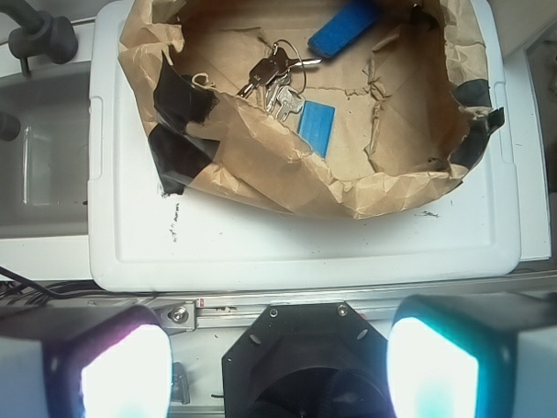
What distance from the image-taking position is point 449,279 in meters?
0.29

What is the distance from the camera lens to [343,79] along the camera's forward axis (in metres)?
0.29

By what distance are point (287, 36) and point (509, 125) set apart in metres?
0.24

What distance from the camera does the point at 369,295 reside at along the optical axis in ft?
0.94

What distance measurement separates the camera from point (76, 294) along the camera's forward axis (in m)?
0.29

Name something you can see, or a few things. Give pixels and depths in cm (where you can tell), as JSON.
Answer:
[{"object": "blue sponge", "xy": [342, 27], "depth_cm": 28.7}, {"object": "paper bag", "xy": [267, 175]}]

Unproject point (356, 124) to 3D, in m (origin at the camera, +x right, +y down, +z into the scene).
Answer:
(0.073, -0.079, 0.287)

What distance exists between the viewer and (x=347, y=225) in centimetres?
28.9

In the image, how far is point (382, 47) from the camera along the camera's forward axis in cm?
29.1

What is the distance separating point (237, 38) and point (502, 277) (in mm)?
355

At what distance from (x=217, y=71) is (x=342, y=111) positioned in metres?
0.13

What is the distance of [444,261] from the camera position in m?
0.29

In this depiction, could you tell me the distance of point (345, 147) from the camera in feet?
0.93

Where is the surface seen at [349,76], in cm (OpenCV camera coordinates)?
(6.8, -12.7, 29.1)
